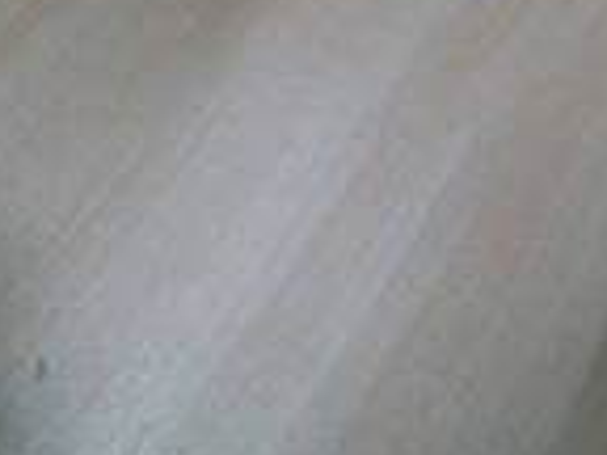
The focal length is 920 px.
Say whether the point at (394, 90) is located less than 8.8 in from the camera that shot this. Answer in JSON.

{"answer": true}

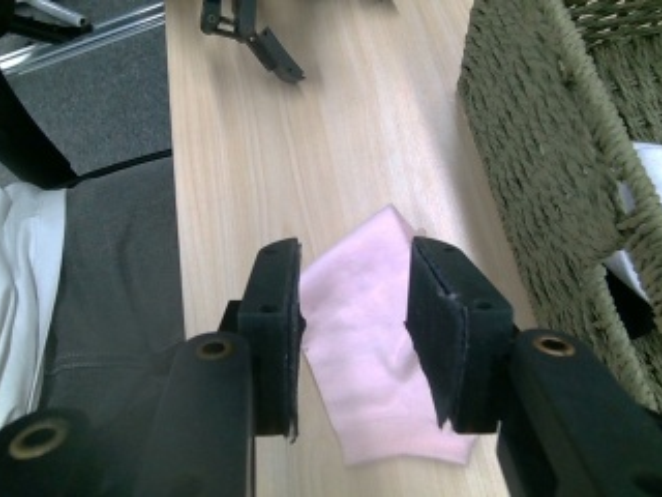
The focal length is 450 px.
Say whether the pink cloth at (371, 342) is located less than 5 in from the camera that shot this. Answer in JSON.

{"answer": false}

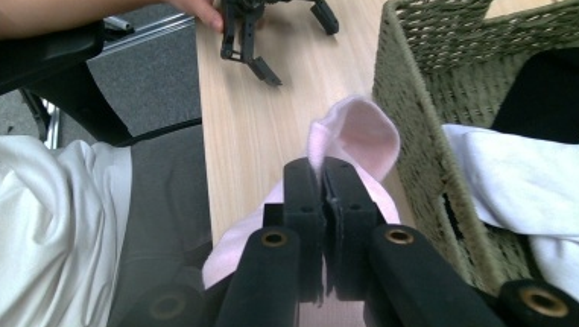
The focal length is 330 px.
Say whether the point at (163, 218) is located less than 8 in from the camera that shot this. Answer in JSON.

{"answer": false}

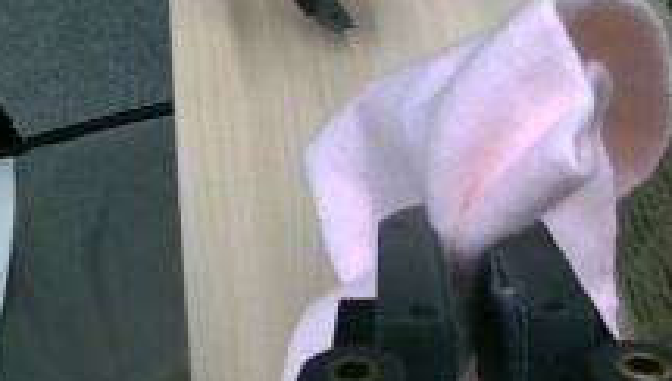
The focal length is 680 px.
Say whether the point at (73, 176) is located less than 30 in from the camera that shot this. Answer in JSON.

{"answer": true}

